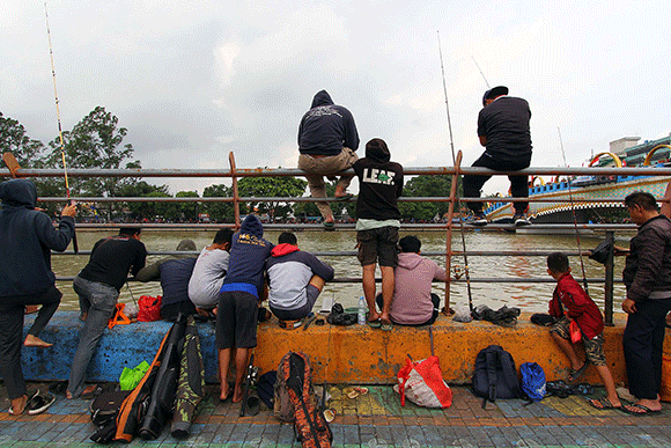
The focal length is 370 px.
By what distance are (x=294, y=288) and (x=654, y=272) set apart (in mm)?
3338

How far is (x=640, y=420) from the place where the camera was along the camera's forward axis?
3.28m

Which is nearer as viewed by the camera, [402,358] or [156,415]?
[156,415]

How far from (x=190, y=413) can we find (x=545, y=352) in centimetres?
350

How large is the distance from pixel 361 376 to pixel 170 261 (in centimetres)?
241

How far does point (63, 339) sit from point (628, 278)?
5854 mm

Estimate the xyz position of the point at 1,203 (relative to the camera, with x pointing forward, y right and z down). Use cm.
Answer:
(345, -312, -19)

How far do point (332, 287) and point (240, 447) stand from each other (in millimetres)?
12449

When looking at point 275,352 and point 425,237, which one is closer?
point 275,352

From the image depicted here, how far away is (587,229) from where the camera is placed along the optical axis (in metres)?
4.31

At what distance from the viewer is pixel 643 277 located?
339 centimetres

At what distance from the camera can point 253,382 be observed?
358 cm

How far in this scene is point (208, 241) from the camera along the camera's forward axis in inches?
1004

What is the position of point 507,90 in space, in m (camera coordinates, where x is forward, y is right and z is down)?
(4.78, 2.21, -1.71)

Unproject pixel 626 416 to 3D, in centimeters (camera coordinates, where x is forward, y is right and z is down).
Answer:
(335, 263, 174)

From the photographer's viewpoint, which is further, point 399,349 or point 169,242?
point 169,242

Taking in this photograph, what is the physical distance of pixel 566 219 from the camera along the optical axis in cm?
4199

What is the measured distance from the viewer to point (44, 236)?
3393mm

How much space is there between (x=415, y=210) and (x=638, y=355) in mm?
56328

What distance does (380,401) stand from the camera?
3527mm

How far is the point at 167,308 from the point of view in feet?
13.0

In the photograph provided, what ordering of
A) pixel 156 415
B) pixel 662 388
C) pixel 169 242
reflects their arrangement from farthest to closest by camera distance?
pixel 169 242 → pixel 662 388 → pixel 156 415

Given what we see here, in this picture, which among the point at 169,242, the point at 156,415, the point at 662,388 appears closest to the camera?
the point at 156,415
